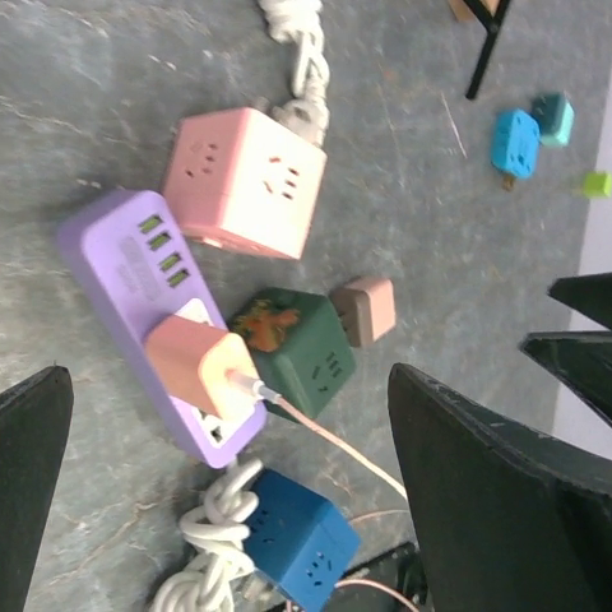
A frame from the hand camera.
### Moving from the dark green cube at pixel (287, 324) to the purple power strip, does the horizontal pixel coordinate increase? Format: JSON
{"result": "no"}

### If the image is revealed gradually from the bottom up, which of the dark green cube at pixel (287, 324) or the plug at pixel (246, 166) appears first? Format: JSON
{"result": "the dark green cube"}

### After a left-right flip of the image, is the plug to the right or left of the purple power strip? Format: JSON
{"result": "left"}

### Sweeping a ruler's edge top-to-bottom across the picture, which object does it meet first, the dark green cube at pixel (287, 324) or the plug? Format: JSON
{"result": "the plug"}

